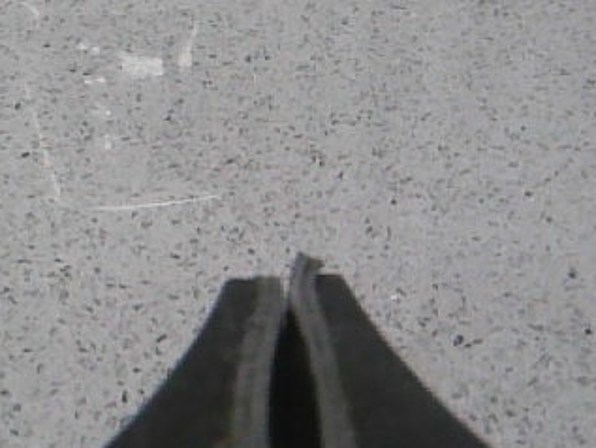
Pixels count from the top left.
| pixel (62, 232) z-depth | 27.5 cm |
| depth of pixel (239, 241) | 27.1 cm |
| pixel (548, 426) observed depth | 22.7 cm |
| pixel (249, 424)-to-pixel (290, 351) depth gap | 2.5 cm |
| depth at pixel (548, 110) | 31.3 cm |
| pixel (62, 232) / pixel (290, 351) distance | 17.9 cm |
| pixel (559, 151) depth | 29.8 cm |
| spatial distance pixel (249, 424) to pixel (239, 241) | 18.6 cm |
